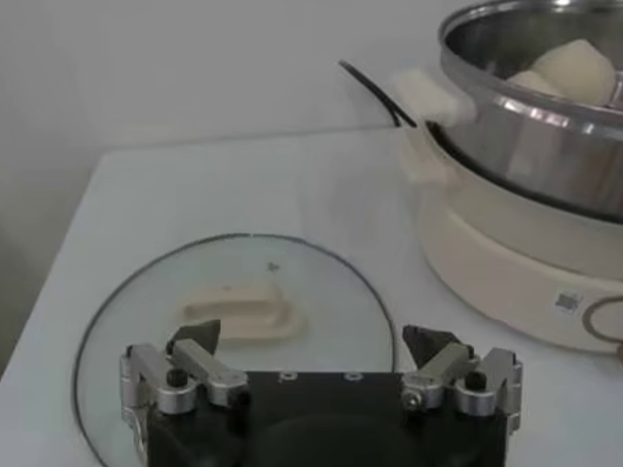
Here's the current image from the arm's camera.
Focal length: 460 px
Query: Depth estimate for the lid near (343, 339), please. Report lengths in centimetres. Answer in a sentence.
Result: From the viewpoint of this photo, the lid near (343, 339) is 40.8 centimetres away.
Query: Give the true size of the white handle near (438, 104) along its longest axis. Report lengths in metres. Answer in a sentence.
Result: From one end to the other, the white handle near (438, 104) is roughly 0.067 metres.
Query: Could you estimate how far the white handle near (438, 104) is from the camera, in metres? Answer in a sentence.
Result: The camera is separated from the white handle near (438, 104) by 0.344 metres.
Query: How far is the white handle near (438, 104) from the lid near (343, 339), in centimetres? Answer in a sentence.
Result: Measured point to point, the white handle near (438, 104) and the lid near (343, 339) are 21.6 centimetres apart.
